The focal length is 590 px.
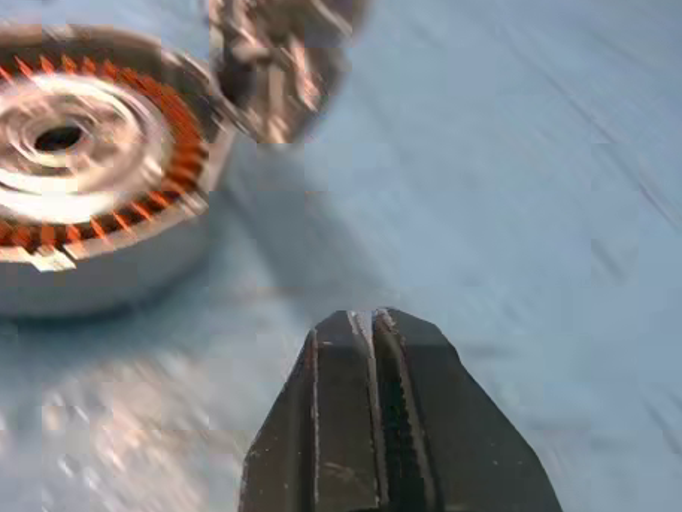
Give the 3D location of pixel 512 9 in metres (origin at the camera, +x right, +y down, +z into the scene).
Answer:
(0.086, -0.125, 0.304)

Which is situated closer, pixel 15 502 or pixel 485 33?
pixel 15 502

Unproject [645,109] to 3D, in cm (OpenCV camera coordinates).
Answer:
(13.5, -6.5, 27.0)

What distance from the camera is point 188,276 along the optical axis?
0.169 meters

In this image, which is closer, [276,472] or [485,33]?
[276,472]

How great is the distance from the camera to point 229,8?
15.9cm

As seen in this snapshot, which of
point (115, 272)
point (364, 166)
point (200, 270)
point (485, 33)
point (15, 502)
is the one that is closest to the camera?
point (15, 502)

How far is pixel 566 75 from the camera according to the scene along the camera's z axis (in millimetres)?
276

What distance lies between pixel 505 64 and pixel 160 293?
7.55 inches

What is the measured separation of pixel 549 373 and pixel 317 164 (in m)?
0.102

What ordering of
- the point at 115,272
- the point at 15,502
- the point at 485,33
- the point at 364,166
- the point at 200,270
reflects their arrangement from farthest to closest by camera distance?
the point at 485,33
the point at 364,166
the point at 200,270
the point at 115,272
the point at 15,502

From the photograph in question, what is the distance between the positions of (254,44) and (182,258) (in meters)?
0.060

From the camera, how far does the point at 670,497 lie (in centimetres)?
15.9

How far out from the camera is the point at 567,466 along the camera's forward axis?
15.8cm

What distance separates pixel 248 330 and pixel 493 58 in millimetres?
182

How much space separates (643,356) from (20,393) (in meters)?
0.178

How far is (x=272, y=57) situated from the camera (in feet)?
0.494

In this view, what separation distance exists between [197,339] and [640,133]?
0.686 ft

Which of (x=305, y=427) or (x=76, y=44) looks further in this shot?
(x=76, y=44)

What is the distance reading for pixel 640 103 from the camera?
0.897ft

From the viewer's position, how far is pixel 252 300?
0.169 metres

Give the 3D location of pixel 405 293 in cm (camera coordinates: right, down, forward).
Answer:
(1.9, 1.1, 18.2)

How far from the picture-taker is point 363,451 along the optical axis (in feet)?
0.218
